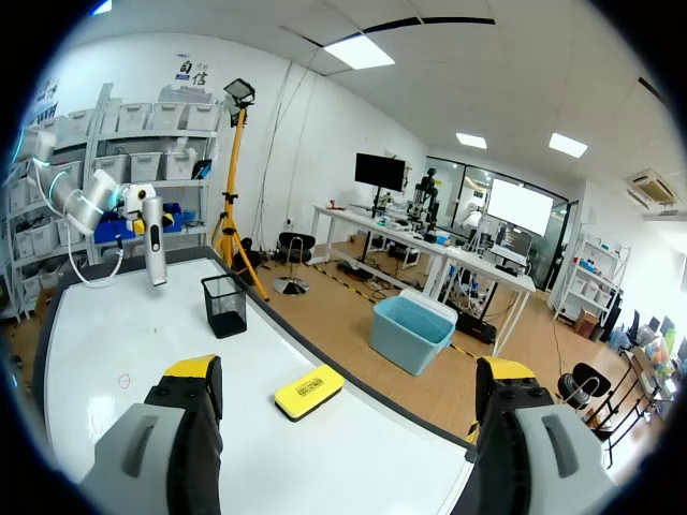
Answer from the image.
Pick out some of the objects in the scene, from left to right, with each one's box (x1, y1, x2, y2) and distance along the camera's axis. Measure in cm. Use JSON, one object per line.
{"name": "white storage bin", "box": [165, 151, 195, 180], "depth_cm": 131.5}
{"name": "white storage bin", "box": [187, 104, 220, 131], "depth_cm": 125.3}
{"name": "black mesh pen holder", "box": [201, 274, 247, 338], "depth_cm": 34.7}
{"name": "yellow whiteboard eraser", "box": [275, 365, 345, 422], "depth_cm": 27.2}
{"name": "black monitor", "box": [355, 153, 405, 191], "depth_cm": 233.7}
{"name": "light blue plastic bin", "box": [370, 296, 455, 376], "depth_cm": 132.6}
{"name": "white long desk", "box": [433, 247, 536, 355], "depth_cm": 126.6}
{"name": "white projection screen", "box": [487, 179, 553, 236], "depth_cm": 149.2}

